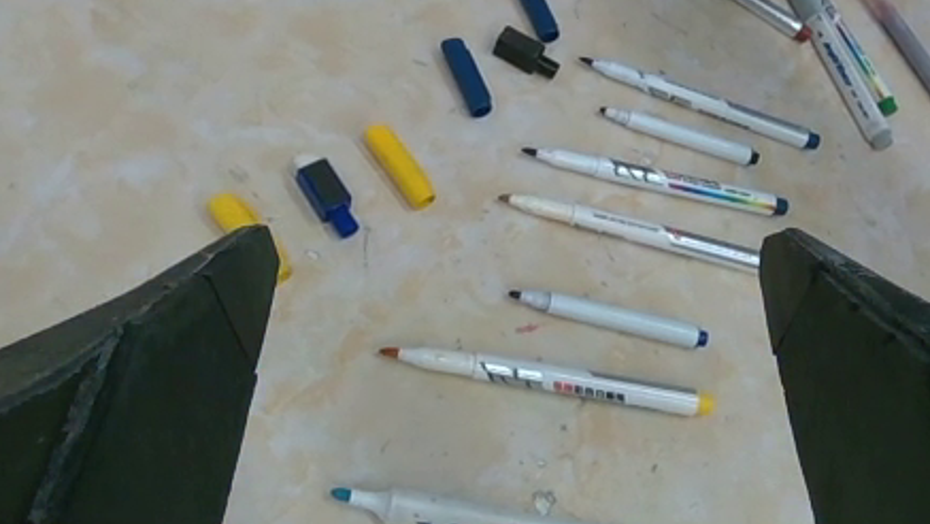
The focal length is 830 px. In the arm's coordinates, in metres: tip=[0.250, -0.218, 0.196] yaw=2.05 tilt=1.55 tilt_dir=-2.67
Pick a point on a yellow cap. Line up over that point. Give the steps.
Yellow cap: at (399, 162)
Going straight down, the gripper lands at: (387, 511)
Gap right in the picture ≈ -0.011 m
Gap up in the picture ≈ 0.140 m
Picture right, in the arm's axes = (cos(yaw), sin(yaw)) = (cos(2.05), sin(2.05)) = (-0.461, 0.887)
Picture up, in the arm's axes = (-sin(yaw), cos(yaw)) = (-0.887, -0.461)
Move = gap right · picture right + gap up · picture up = -0.011 · (-0.461, 0.887) + 0.140 · (-0.887, -0.461) = (-0.119, -0.074) m
Goal = tip + move = (0.250, -0.218) + (-0.119, -0.074) = (0.131, -0.292) m
Distance to move = √((-0.119)² + (-0.074)²) = 0.140 m
Lined up before the move (within 0.02 m)? 0.140 ≥ 0.02, so no
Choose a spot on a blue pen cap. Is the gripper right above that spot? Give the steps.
Blue pen cap: at (458, 58)
Going straight down, the gripper lands at: (387, 511)
Gap right in the picture ≈ 0.012 m
Gap up in the picture ≈ 0.206 m
Picture right, in the arm's axes = (cos(yaw), sin(yaw)) = (cos(2.05), sin(2.05)) = (-0.461, 0.887)
Picture up, in the arm's axes = (-sin(yaw), cos(yaw)) = (-0.887, -0.461)
Move = gap right · picture right + gap up · picture up = 0.012 · (-0.461, 0.887) + 0.206 · (-0.887, -0.461) = (-0.188, -0.084) m
Goal = tip + move = (0.250, -0.218) + (-0.188, -0.084) = (0.062, -0.302) m
Distance to move = √((-0.188)² + (-0.084)²) = 0.206 m
Lined up (within 0.02 m)? 0.206 ≥ 0.02, so no
